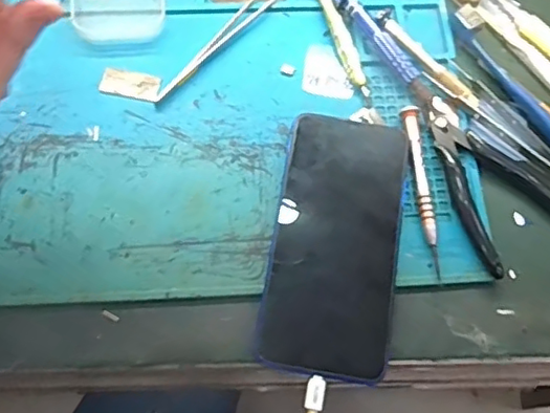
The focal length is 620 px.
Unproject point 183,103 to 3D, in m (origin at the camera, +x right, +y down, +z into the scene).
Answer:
(-0.061, -0.069, 0.412)

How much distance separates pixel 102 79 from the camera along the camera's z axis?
1.365ft

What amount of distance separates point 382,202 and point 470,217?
6.0cm

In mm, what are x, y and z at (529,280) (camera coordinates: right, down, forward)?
(158, 46, 382)

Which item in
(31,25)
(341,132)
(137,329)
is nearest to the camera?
(31,25)

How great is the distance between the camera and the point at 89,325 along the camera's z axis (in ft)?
1.175

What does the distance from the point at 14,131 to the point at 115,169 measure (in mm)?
72

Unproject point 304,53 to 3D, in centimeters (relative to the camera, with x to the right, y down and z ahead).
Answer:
(2.0, -10.6, 42.9)

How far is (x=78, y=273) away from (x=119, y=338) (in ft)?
0.154

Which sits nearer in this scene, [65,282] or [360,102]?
[65,282]

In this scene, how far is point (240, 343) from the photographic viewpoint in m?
0.358

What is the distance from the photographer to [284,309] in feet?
1.162

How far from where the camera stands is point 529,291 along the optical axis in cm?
37.9

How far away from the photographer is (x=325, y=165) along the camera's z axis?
0.385 meters

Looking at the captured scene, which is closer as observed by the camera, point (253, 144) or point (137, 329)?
point (137, 329)

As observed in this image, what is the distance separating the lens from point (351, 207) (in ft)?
1.238

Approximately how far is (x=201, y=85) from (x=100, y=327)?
172 mm

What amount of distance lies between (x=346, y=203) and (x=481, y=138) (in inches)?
4.25

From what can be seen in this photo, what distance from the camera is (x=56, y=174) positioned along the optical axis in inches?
15.37

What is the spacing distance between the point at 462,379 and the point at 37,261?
1.130ft

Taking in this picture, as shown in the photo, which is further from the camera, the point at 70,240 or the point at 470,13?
the point at 470,13

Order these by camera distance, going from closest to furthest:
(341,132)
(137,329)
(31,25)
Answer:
(31,25) → (137,329) → (341,132)

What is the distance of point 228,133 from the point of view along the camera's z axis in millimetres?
406
